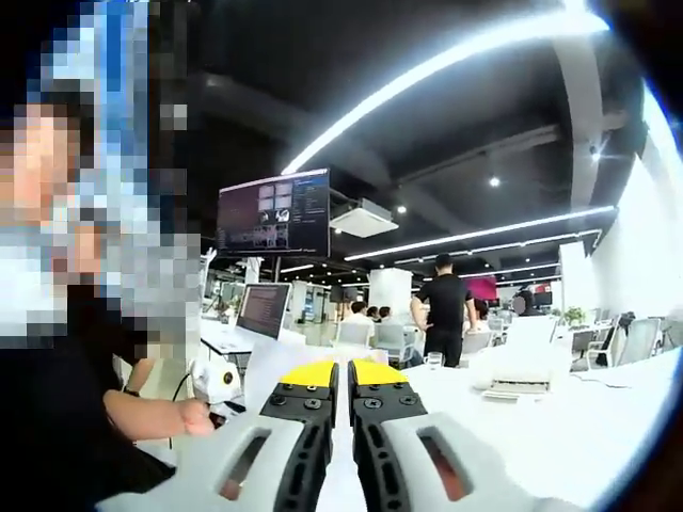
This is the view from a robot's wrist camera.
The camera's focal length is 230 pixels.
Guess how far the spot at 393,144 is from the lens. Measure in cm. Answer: 242 centimeters.
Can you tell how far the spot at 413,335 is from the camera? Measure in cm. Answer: 311 centimeters.
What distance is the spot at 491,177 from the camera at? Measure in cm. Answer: 213 centimeters.
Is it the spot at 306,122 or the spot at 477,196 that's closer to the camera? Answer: The spot at 306,122.
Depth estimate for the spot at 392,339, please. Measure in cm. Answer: 296 centimeters.
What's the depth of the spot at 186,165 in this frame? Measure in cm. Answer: 272 centimeters.
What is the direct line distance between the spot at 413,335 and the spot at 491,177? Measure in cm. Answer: 244 centimeters.
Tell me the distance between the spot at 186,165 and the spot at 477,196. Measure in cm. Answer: 473 centimeters.
